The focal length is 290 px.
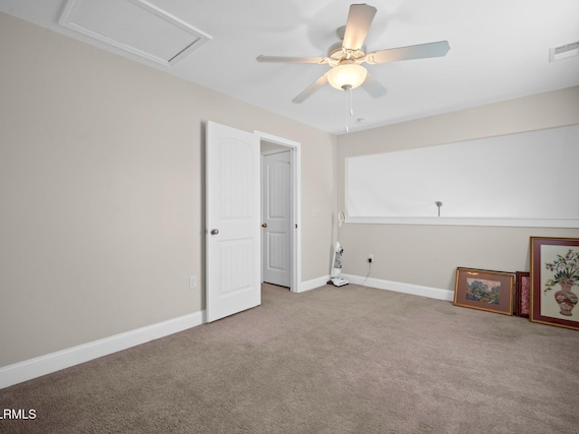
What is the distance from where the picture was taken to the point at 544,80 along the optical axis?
3.03 metres

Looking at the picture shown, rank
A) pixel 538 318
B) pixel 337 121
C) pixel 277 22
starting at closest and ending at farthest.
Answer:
pixel 277 22, pixel 538 318, pixel 337 121

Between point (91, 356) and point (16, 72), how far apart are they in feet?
7.04

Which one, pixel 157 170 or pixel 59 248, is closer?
pixel 59 248

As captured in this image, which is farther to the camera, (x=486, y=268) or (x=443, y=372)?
(x=486, y=268)

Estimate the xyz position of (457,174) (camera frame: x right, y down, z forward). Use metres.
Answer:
(2.38, -0.61, 4.20)

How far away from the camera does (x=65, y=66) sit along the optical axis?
215cm

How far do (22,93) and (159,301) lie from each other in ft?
6.31

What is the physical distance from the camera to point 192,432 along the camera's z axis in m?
1.51

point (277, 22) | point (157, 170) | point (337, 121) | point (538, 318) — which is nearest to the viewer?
point (277, 22)

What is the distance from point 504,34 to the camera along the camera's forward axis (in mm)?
2231

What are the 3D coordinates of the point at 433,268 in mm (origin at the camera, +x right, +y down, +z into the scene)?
(1984, 715, 4051)

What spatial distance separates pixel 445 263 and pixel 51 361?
4296 mm

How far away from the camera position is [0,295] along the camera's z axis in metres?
1.87

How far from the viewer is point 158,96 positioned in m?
2.70

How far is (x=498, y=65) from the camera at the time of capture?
8.89 feet

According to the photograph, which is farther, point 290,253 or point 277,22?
point 290,253

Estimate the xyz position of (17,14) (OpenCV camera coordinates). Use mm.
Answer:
(-1845, -1374, 1911)

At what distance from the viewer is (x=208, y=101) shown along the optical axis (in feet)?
10.2

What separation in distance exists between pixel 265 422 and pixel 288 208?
3208mm

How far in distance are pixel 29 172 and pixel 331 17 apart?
2369 millimetres

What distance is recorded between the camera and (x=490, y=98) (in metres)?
3.46

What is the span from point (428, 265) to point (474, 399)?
2446 millimetres
